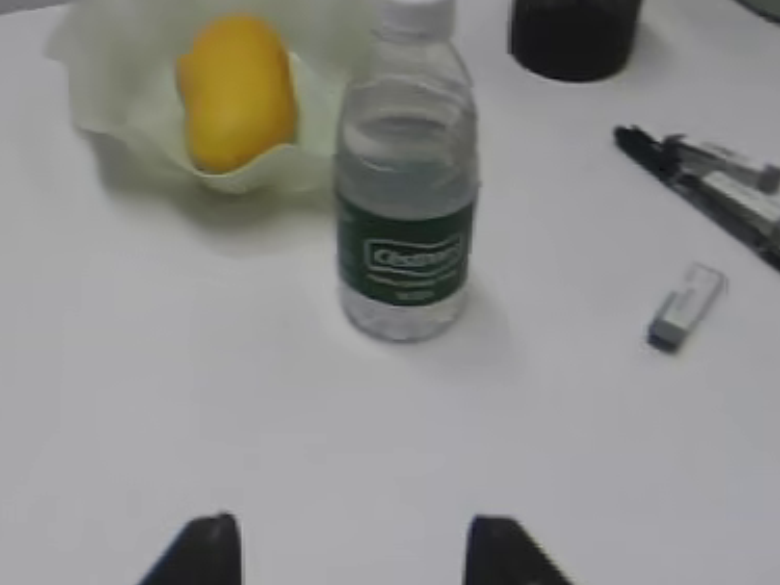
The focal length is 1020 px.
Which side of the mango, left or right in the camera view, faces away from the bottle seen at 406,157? Left
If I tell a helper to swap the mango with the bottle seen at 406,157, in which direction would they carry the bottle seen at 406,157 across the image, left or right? Left
